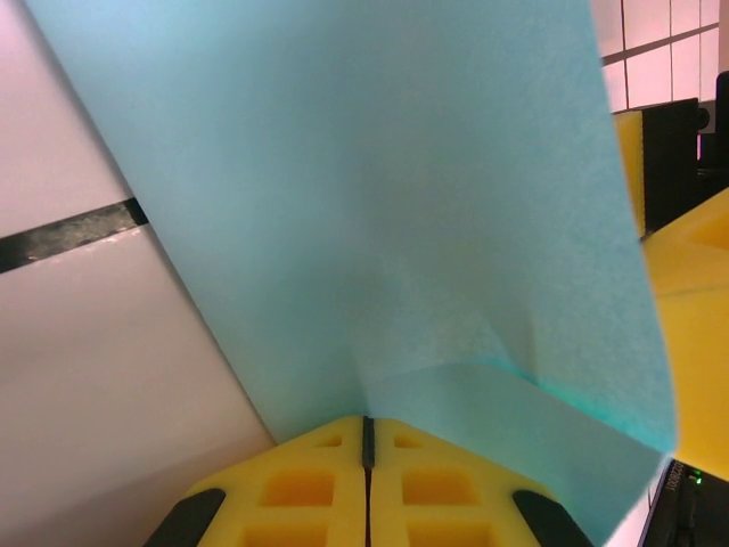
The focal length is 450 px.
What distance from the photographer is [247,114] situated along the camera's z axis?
0.068 m

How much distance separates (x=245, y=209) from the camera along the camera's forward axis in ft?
0.237

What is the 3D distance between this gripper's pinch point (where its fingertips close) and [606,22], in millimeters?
209

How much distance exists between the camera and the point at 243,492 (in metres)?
0.063

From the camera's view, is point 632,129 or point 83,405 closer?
point 83,405

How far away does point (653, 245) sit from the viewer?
61 millimetres

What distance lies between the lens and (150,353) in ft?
0.223

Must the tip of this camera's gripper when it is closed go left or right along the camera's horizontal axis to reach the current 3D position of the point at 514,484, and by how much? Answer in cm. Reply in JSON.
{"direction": "right", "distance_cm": 2.0}

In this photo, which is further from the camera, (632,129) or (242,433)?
(632,129)

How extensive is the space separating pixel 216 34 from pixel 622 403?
77mm

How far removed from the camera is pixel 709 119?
0.382ft

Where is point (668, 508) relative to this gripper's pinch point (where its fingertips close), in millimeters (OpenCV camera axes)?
(224, 138, 236)

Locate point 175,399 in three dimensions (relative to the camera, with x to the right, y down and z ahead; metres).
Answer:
(-0.030, 0.020, 0.071)

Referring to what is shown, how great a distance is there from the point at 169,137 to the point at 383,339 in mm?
50

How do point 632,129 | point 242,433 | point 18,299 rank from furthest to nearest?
1. point 632,129
2. point 242,433
3. point 18,299

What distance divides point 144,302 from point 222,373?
0.72 inches

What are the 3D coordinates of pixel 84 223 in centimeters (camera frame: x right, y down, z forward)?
(-3.8, -0.7, 6.1)

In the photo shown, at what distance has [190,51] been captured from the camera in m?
0.063

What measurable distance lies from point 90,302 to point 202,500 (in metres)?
0.031

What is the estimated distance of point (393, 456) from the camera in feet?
0.241

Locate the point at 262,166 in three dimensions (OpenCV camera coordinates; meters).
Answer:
(-0.016, -0.017, 0.071)

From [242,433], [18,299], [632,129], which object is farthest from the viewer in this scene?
[632,129]

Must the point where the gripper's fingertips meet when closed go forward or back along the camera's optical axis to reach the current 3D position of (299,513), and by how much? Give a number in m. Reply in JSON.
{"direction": "back", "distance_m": 0.036}

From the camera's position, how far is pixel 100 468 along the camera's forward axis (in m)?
0.064

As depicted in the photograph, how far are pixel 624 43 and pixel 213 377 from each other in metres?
0.247
